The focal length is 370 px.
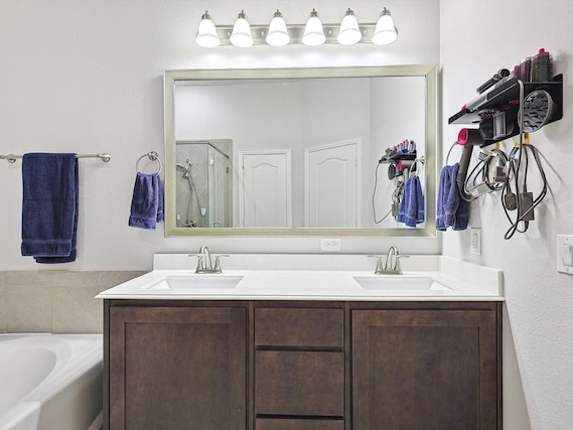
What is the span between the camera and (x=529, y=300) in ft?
4.17

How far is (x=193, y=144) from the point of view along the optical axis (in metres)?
2.08

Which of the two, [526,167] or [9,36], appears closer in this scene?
[526,167]

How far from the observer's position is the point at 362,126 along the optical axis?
2044mm

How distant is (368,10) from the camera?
209 cm

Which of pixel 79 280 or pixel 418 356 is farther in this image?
pixel 79 280

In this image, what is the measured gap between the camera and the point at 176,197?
210 cm

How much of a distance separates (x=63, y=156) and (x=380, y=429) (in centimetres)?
203

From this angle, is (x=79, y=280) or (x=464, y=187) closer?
(x=464, y=187)

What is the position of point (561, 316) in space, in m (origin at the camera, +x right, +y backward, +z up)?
(0.81, -1.11, -0.30)

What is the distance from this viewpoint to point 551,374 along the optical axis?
1.16 meters

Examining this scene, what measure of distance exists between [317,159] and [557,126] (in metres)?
1.13

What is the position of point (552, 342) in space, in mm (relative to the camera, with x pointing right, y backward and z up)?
(818, -1155, -393)

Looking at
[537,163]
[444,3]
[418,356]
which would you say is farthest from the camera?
[444,3]

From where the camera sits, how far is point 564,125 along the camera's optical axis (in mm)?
1089

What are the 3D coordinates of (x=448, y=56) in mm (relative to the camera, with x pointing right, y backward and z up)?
(842, -1945, 821)

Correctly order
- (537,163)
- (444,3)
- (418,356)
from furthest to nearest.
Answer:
(444,3) > (418,356) > (537,163)

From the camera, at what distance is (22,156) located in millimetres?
2033

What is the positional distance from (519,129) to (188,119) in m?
1.58

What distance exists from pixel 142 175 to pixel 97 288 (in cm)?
70

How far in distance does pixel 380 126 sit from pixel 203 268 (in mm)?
1226

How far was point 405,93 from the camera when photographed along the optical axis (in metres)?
2.05

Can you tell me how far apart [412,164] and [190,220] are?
1263mm
